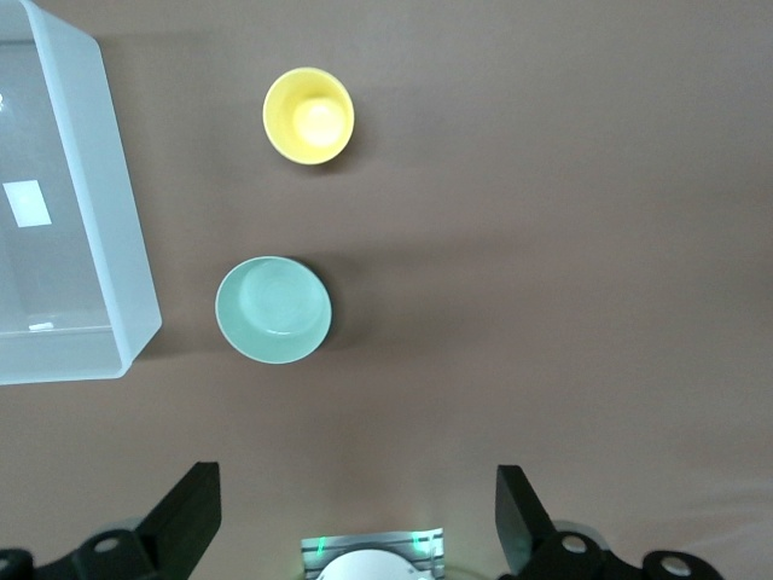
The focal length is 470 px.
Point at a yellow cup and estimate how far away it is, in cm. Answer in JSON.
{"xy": [307, 105], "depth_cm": 45.8}
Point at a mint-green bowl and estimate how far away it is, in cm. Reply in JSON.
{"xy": [272, 302], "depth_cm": 53.4}
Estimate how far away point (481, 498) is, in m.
0.65
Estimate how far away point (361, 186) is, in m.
0.50
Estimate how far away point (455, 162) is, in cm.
49.2
